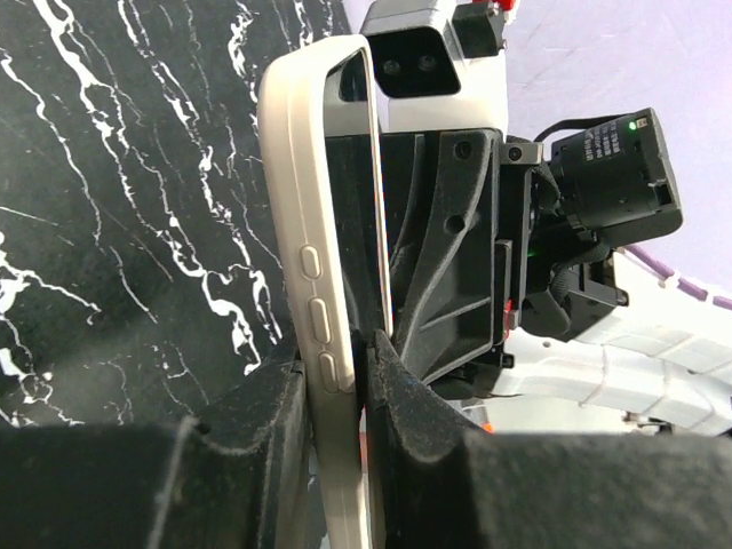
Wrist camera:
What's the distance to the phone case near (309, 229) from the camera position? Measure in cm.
The camera is 9.4 centimetres from the phone case near (309, 229).
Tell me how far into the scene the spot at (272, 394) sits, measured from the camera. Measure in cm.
Close to 9.1 centimetres.
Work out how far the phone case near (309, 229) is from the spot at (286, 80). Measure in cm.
Approximately 2.7 centimetres.
